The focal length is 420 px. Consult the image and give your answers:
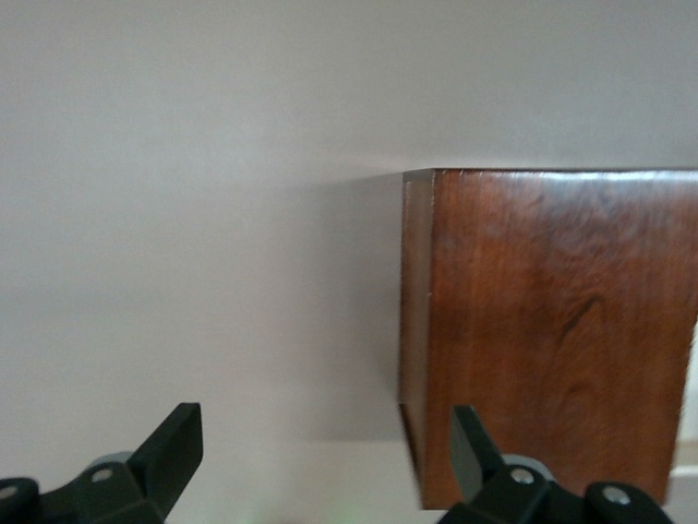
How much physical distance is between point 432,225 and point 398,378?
0.327 metres

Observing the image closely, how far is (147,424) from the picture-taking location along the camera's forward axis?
25.65 inches

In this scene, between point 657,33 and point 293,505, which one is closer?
point 657,33

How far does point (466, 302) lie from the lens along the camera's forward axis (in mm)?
394

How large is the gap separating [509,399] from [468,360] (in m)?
0.059

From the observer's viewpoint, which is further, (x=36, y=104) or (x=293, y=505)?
(x=293, y=505)

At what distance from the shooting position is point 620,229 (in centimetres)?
38.1

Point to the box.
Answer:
(556,329)

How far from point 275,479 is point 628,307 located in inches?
22.08

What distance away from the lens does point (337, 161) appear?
22.66 inches

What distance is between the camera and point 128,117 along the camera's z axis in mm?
563

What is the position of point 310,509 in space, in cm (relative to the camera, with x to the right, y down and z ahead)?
(-6.9, 39.4, 68.3)

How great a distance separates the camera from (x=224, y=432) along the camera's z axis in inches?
25.78

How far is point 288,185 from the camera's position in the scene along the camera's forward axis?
58.2 cm

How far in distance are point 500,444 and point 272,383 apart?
34.6cm

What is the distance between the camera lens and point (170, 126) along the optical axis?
0.566 metres

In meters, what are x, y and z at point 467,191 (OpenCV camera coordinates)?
(0.102, -0.067, 0.374)
